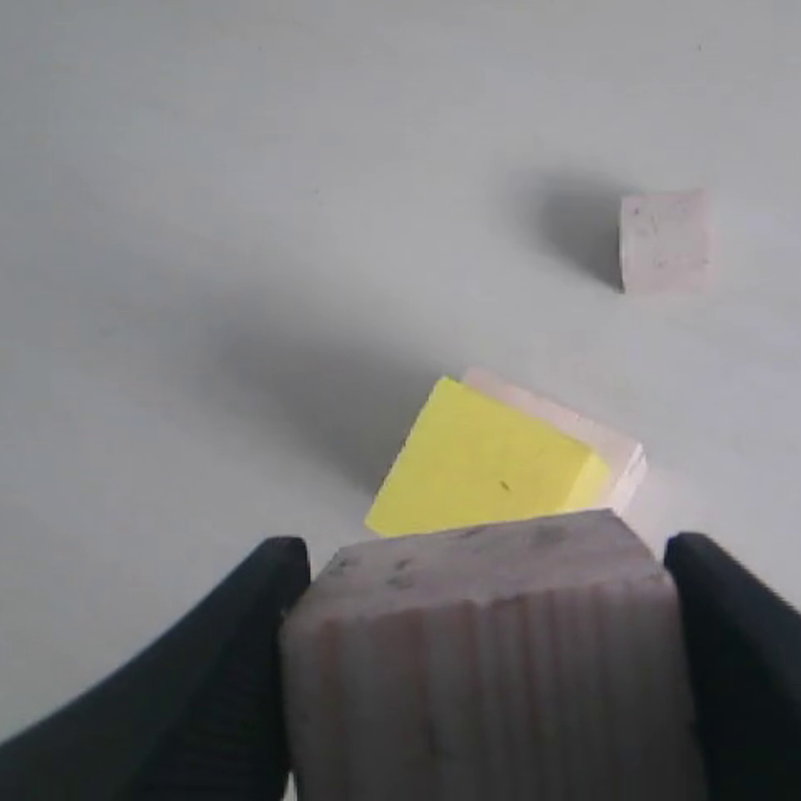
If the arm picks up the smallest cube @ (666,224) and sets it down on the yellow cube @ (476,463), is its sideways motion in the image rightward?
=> no
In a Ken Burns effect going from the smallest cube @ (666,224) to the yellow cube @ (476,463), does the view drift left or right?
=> left
